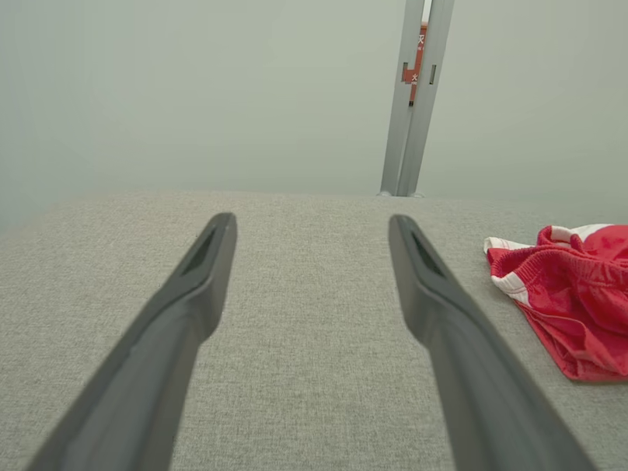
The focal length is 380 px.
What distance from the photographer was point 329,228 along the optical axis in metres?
0.408

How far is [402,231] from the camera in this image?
0.337ft

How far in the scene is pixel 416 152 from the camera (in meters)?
0.770

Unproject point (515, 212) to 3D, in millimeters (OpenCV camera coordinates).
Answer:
(248, -29, 473)

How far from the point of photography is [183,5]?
0.613 m

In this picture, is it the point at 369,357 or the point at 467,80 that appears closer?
the point at 369,357

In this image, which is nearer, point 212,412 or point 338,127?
point 212,412

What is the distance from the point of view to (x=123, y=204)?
17.67 inches

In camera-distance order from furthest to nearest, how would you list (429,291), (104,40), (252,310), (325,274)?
(104,40) > (325,274) > (252,310) > (429,291)

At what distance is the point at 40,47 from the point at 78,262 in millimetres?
556

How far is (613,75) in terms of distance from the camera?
69.4 cm

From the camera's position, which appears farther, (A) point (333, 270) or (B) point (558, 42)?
(B) point (558, 42)

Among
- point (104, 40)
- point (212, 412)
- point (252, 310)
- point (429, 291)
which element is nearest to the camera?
point (429, 291)

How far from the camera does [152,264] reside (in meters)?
0.340

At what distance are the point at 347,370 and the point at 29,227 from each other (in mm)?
391

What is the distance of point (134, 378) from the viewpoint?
6.1 cm

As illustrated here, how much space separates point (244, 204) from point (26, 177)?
637 millimetres

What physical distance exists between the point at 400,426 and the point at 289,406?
0.216ft

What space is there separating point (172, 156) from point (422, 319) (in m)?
0.768

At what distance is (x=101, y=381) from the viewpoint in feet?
0.200

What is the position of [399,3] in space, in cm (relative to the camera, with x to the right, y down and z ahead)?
(14.7, -39.9, 62.4)

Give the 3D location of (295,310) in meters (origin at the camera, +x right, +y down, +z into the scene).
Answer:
(-0.014, 0.057, 0.297)

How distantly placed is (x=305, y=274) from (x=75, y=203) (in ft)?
1.087
